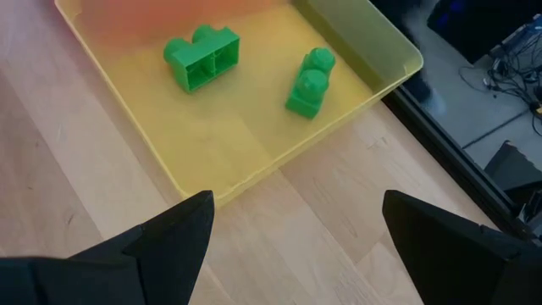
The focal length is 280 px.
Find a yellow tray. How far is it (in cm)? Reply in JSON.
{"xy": [223, 134], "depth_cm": 24.4}
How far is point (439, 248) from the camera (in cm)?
7.5
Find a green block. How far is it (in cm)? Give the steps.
Pixel: (200, 59)
Endpoints: (172, 70), (238, 36)
Apparent span = sqrt((238 - 172)**2 + (70 - 36)**2) = 74 px
Real span ~ 6.6 cm
Distance = focal length * real span / apparent span = 280 * 6.6 / 74 = 25.0 cm
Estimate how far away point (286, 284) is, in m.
0.206
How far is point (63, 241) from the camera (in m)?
0.181
